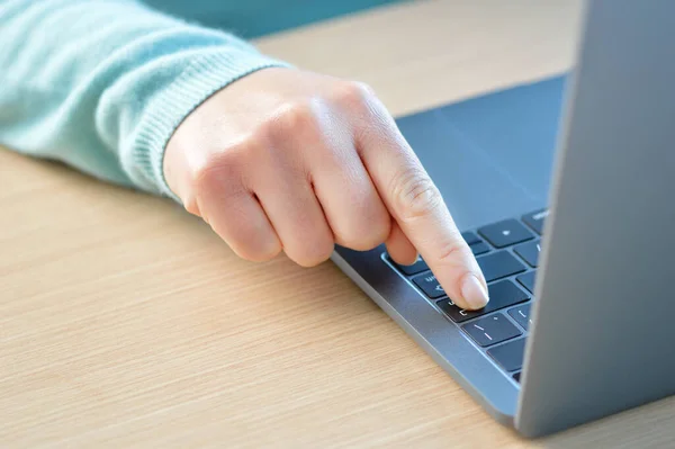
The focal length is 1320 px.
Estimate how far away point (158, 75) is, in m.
0.541
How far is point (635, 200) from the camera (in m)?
0.357
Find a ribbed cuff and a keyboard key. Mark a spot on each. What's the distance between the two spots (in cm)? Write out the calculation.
Ribbed cuff: pixel (187, 102), depth ≈ 52.2 cm
Keyboard key: pixel (495, 303), depth ≈ 44.7 cm
Difference in the image plane ≈ 13.5 cm
Depth difference = 52.2 − 44.7 = 7.5 cm
Total distance = √(difference in the image plane² + depth difference²) = √(13.5² + 7.5²) = 15.4 cm
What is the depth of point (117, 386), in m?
0.434
